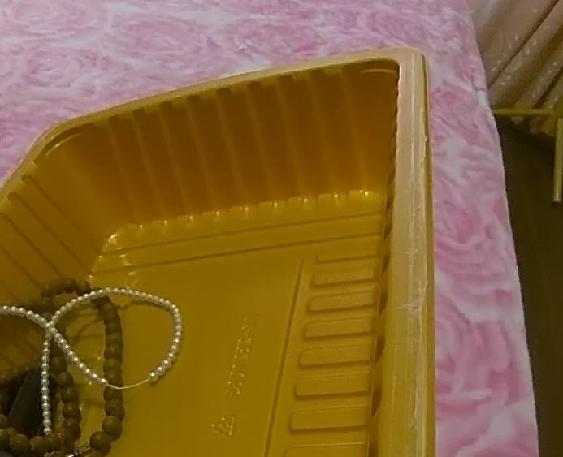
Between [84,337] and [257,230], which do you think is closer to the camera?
[84,337]

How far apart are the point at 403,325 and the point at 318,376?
0.294ft

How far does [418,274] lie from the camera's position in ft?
0.464

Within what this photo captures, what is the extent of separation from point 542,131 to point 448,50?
4.546 feet

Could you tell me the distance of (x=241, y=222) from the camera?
12.09 inches

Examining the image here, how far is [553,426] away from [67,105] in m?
1.135

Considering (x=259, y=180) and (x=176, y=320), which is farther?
(x=259, y=180)

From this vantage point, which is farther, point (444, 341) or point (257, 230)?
point (444, 341)

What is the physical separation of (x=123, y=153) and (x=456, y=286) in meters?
0.233

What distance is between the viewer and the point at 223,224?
1.016 feet

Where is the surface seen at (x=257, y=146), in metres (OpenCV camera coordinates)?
(-0.013, -0.041, 0.303)

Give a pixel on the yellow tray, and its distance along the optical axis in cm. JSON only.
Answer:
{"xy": [218, 111], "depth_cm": 30.0}

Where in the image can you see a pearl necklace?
(56, 322)

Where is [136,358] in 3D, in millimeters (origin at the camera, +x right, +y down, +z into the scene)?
(-62, 53, 248)

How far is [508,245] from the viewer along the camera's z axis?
17.99 inches

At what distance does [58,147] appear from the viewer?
319 mm

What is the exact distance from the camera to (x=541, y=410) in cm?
116.0

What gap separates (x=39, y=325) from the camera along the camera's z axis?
0.256 meters

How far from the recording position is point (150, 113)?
0.308 m
